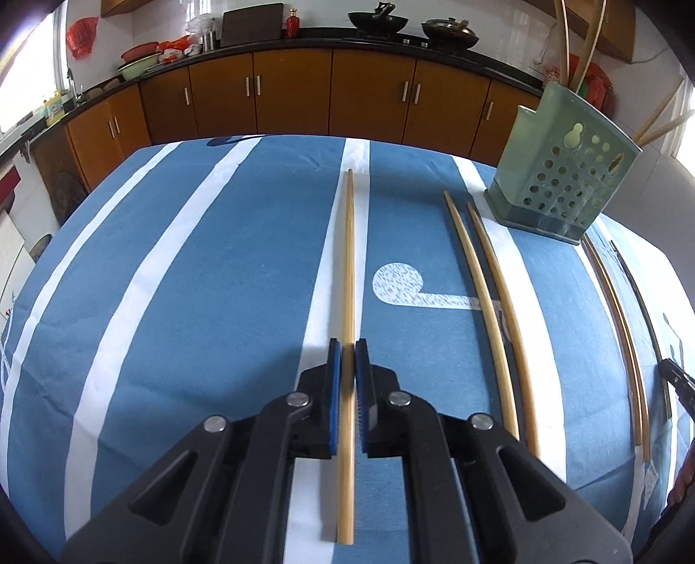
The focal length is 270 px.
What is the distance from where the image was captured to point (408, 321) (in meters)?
0.143

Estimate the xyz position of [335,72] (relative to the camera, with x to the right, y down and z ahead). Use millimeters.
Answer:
(-49, -954, 929)

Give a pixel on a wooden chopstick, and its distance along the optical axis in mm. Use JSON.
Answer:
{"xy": [349, 260], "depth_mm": 165}

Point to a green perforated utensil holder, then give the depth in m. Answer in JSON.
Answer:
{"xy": [564, 181], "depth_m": 0.163}

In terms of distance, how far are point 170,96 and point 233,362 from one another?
162.8cm

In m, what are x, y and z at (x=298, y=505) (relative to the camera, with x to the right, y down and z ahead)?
(-0.020, 0.093, 0.082)

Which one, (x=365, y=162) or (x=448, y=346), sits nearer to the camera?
(x=448, y=346)

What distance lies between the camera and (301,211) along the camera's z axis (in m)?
0.194

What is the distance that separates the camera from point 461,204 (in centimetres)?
22.2

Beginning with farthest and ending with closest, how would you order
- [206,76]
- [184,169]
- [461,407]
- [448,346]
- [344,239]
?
[206,76], [184,169], [344,239], [448,346], [461,407]

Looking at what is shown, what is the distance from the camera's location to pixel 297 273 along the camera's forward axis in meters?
0.157

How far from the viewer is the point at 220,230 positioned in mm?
177

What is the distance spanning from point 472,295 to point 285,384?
0.405 feet

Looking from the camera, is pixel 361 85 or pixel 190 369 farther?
pixel 361 85

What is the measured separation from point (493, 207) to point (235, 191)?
0.238 m

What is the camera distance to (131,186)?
216 millimetres

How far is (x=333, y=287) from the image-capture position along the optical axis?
15.3 cm

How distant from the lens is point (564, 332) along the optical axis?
0.470 ft

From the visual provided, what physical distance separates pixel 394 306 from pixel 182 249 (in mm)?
149
